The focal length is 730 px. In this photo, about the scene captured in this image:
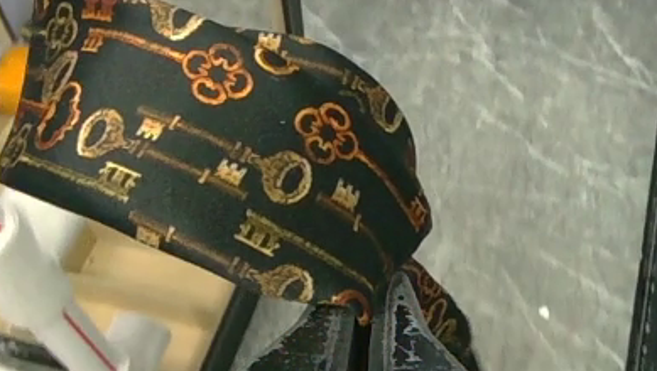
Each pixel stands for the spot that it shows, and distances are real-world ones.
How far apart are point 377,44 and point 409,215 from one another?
27.86 inches

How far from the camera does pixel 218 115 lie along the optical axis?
0.367ft

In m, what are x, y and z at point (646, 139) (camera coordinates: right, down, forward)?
(0.316, -0.046, 0.695)

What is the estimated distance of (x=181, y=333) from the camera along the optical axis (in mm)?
629

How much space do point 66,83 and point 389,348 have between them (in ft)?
0.207

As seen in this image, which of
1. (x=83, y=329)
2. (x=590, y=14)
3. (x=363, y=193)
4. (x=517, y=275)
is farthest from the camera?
(x=590, y=14)

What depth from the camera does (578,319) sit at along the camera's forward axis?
1.958 feet

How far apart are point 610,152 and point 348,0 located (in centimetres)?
35.5

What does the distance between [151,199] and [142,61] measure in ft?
0.070

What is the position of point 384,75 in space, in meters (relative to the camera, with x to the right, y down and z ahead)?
(0.062, -0.119, 0.786)

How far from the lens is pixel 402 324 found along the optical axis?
4.26 inches

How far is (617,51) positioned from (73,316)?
0.625 metres

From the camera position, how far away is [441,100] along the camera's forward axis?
2.478ft

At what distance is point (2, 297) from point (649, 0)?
0.744 m

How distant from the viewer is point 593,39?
2.565 ft

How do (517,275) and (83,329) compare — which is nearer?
(83,329)

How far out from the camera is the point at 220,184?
0.111 meters

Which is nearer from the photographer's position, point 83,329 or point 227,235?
point 227,235

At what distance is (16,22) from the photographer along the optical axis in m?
0.747

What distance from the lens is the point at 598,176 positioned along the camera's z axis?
0.678 metres

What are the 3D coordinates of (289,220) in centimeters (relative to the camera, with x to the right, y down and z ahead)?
(-0.6, 0.5, 11.3)

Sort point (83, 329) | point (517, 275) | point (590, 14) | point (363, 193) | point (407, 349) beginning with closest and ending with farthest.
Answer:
point (407, 349), point (363, 193), point (83, 329), point (517, 275), point (590, 14)
